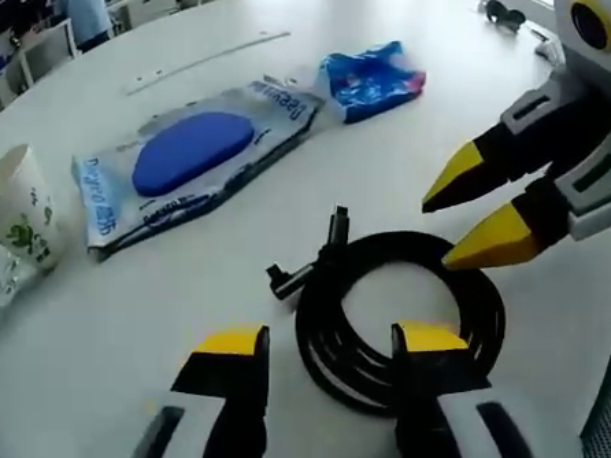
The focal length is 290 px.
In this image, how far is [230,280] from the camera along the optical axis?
0.163m

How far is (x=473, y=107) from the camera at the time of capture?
26.9 centimetres

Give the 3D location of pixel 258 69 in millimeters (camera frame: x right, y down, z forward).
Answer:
(-63, -201, 325)

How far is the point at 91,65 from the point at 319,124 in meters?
0.623

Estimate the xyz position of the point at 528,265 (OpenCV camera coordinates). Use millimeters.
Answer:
(153, 29, 156)

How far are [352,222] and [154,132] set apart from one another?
198 mm

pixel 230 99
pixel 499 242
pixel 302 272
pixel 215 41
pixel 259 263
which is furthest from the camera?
pixel 215 41

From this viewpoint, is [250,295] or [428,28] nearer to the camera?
[250,295]

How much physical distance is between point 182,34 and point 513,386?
0.716m

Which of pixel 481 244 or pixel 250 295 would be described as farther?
pixel 250 295

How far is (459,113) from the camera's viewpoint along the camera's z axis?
0.857 feet

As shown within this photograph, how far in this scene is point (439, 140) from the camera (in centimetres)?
23.2

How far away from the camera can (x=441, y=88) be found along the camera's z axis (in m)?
0.294

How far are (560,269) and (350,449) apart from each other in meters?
0.187

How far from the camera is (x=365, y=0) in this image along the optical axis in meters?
0.625

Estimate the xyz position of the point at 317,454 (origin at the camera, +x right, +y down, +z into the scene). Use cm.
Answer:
(0.4, 10.8, 10.7)

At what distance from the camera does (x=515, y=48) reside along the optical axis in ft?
1.510

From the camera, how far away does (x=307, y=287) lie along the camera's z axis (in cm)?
14.8

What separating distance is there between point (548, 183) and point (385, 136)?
0.158m

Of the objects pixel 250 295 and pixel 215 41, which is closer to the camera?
pixel 250 295

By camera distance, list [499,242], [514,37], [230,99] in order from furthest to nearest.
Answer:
[514,37] → [230,99] → [499,242]

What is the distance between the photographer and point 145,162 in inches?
8.23

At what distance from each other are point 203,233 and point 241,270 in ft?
0.129
